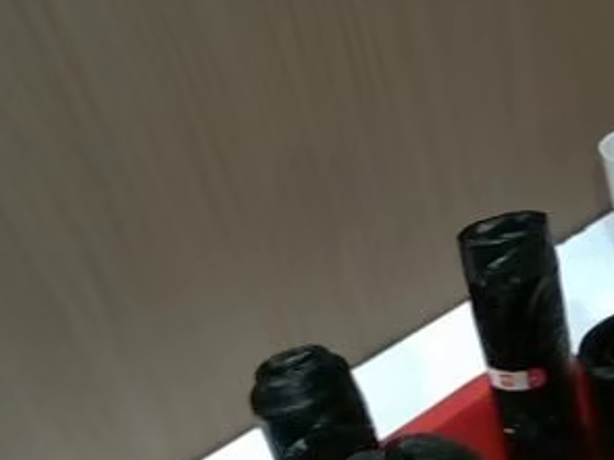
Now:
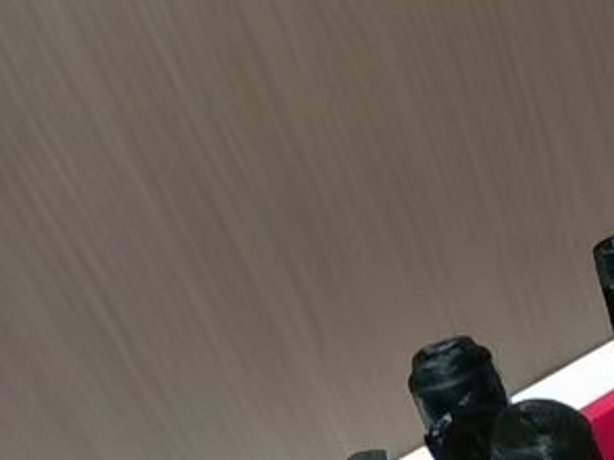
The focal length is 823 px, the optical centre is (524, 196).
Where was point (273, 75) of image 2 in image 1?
[61, 11]
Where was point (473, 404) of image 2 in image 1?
[330, 426]
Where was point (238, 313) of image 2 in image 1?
[13, 300]
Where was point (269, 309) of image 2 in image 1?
[55, 293]
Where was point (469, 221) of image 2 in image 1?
[299, 189]
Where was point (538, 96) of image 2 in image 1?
[381, 51]
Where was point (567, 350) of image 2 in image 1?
[401, 325]
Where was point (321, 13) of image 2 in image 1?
out of view
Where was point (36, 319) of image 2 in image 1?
out of view
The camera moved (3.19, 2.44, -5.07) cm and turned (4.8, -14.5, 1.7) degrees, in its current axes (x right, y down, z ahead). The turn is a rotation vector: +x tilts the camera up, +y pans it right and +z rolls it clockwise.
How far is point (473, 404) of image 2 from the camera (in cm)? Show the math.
In image 1: (330, 426)
Lens distortion: small
Without the rotation = (330, 426) rotated by (-4.8, 14.5, -1.7) degrees = (547, 498)
Shift in y = 498 − 404 = 94 px
Pixels from centre = 498 − 196 = 302 px
Depth = (focal length × move down − pixels from centre × move ahead) / shift = (823 × 2.44 − 302 × (-5.07)) / 94 = (2008.12 − (-1531.14)) / 94 = 3539.26 / 94 = 37.7 cm
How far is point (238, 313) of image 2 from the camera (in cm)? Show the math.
In image 1: (13, 300)
Lens distortion: too large to triangulate
Depth by eye ≈ 53.0 cm
